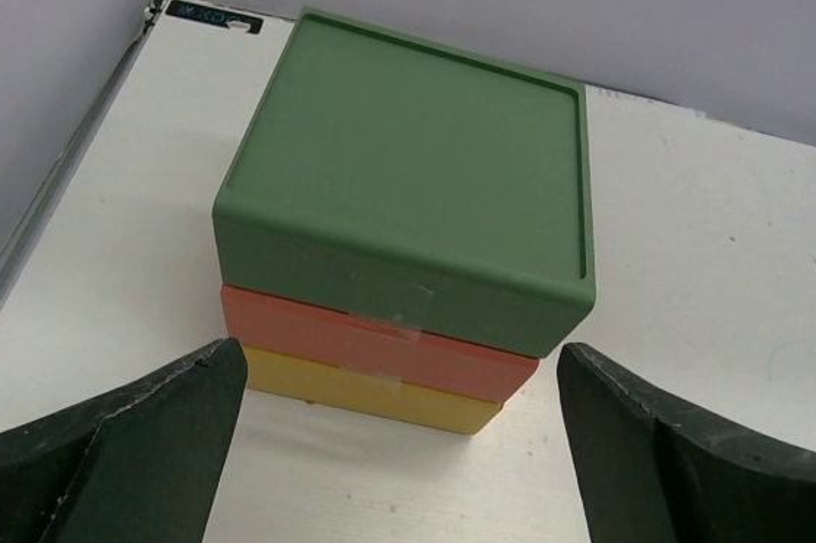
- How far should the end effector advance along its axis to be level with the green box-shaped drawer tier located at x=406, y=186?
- Still 160 mm.
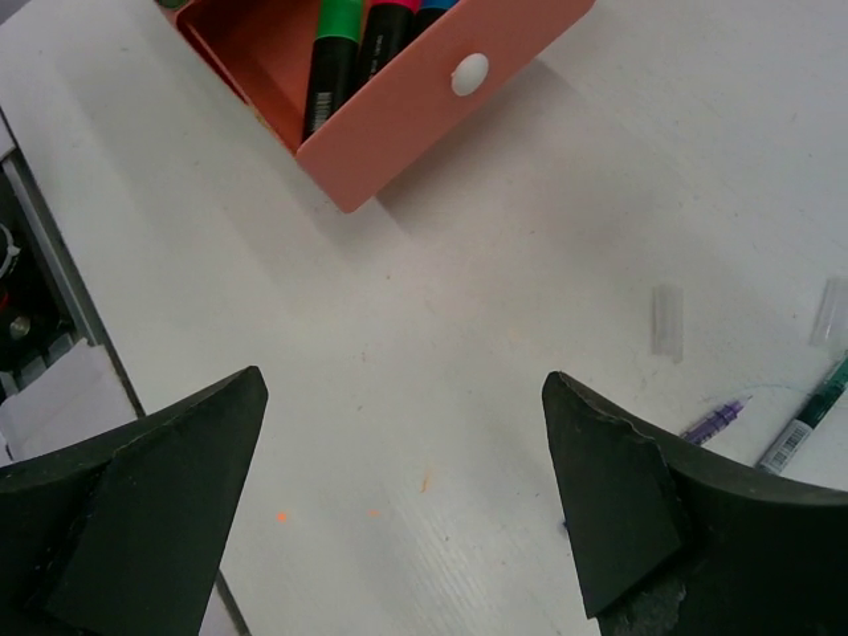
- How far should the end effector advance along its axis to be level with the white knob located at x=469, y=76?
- Still 170 mm.
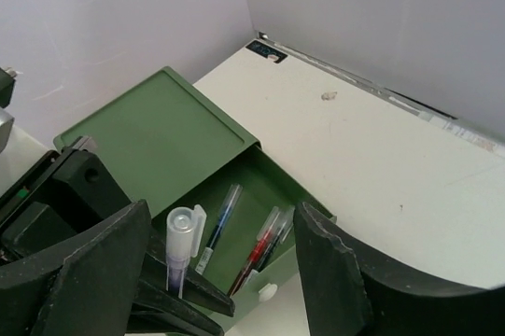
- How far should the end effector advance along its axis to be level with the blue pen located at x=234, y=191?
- Still 173 mm.
